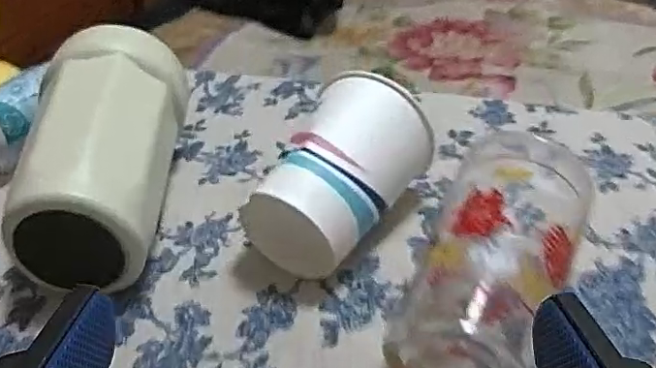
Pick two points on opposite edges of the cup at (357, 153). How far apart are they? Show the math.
Real size ≈ 10.4 cm
Edge pixels: (281, 267), (403, 87)
Apparent size = √((403 − 281)² + (267 − 87)²) = 217 px
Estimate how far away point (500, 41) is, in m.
1.146
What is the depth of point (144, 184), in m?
0.265
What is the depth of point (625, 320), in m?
0.229
